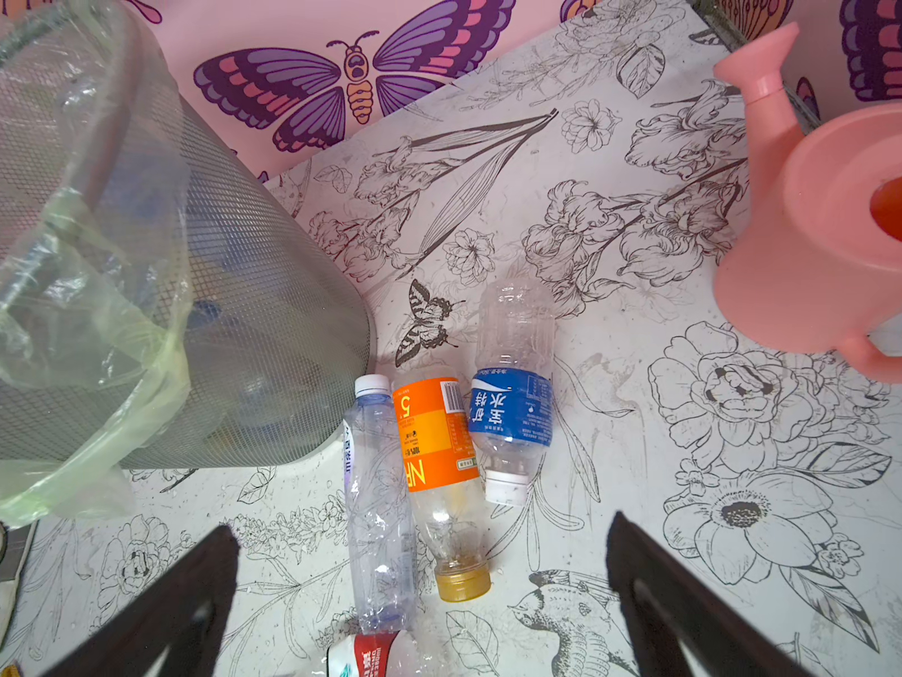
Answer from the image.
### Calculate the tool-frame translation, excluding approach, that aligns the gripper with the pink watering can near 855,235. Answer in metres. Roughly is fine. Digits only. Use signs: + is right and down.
(0.21, -0.04)

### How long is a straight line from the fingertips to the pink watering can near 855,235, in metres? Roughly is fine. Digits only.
0.25

